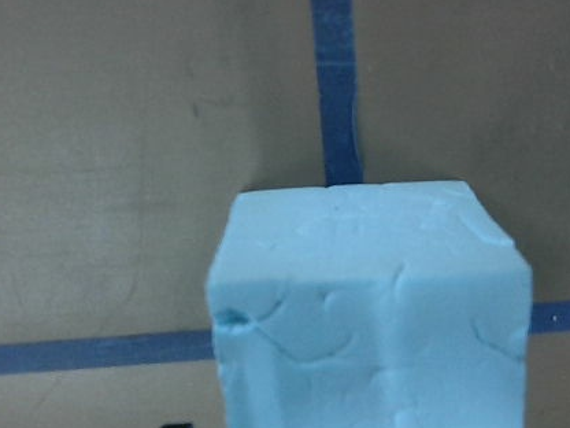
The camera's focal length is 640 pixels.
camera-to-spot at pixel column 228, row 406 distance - 12.2 centimetres
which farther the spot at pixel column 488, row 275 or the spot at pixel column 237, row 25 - The spot at pixel column 237, row 25
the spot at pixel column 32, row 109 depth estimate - 16.7 centimetres
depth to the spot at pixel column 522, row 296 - 11.3 centimetres
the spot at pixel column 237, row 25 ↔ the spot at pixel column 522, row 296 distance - 9.3 centimetres
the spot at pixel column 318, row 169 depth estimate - 16.8 centimetres
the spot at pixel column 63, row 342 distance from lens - 19.0 centimetres
